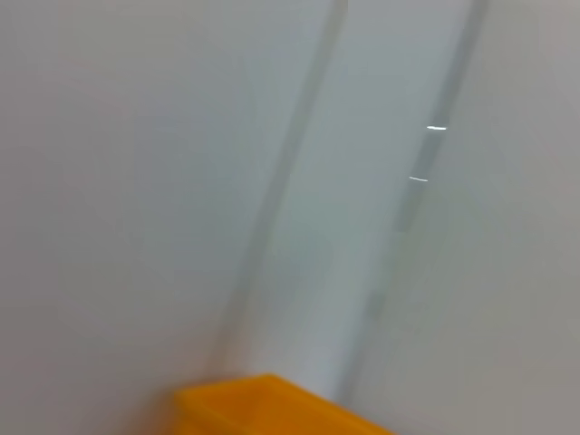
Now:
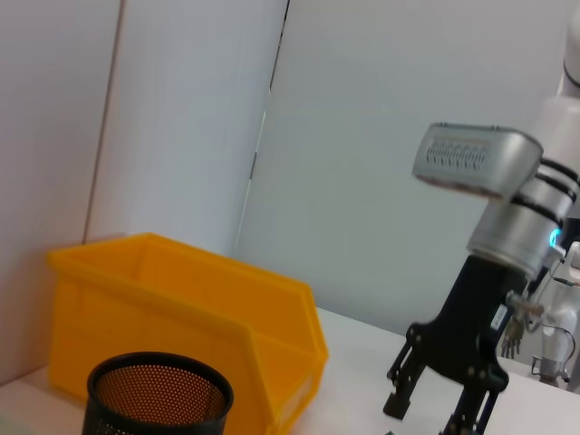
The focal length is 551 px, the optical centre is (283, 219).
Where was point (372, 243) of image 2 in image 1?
[519, 404]
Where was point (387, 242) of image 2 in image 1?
[537, 405]
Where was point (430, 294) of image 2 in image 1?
out of view
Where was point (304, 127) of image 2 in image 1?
[442, 268]
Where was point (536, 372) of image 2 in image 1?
out of view
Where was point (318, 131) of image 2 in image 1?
[458, 274]
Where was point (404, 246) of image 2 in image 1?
[558, 411]
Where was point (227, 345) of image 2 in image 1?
out of view
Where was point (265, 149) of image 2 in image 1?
[399, 288]
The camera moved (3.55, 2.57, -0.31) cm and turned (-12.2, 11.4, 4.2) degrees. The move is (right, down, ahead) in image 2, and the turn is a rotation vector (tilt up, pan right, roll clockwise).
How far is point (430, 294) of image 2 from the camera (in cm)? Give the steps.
In image 1: out of view, so can't triangulate
Estimated depth ≈ 81.7 cm
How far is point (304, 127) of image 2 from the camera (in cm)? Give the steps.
In image 1: (442, 268)
Lens distortion: small
With the camera's turn undone = (442, 268) rotated by (12.2, -11.4, -4.2) degrees = (327, 143)
Disparity in x = 327 - 304 = 23 px
Pixels from centre = 327 - 283 = 44 px
Depth = (focal length * move right - pixels from centre * move ahead) / disparity = (551 * 3.55 - 44 * (-0.31)) / 23 = (1956.05 - (-13.64)) / 23 = 1969.69 / 23 = 85.6 cm
